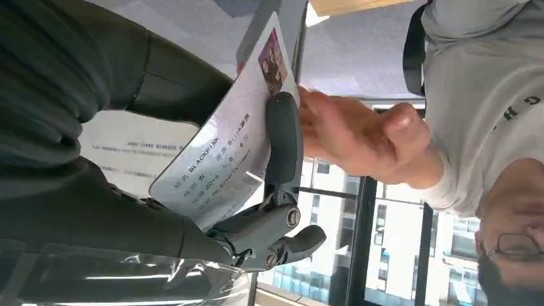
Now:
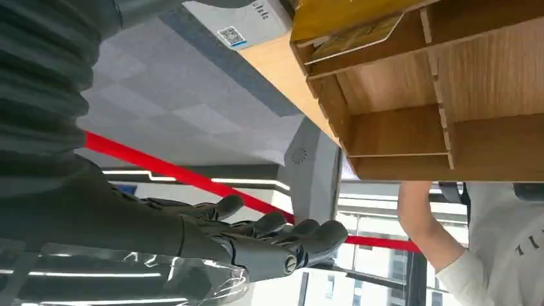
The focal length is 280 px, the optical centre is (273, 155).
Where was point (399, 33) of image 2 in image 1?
out of view
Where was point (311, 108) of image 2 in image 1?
out of view
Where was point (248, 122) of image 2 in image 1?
[197, 28]
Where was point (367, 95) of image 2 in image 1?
out of view
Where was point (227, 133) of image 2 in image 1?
[174, 42]
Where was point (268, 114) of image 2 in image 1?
[219, 15]
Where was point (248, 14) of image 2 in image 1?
out of view
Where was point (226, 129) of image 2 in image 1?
[173, 37]
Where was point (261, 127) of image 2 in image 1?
[212, 34]
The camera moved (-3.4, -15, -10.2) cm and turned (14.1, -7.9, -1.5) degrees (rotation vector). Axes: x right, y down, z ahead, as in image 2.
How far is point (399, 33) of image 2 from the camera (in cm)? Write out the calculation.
Match in image 1: out of view, so can't triangulate
Depth by eye ~ 20.9 cm
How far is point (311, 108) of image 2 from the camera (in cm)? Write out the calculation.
Match in image 1: out of view, so can't triangulate
Depth by eye ~ 46.3 cm
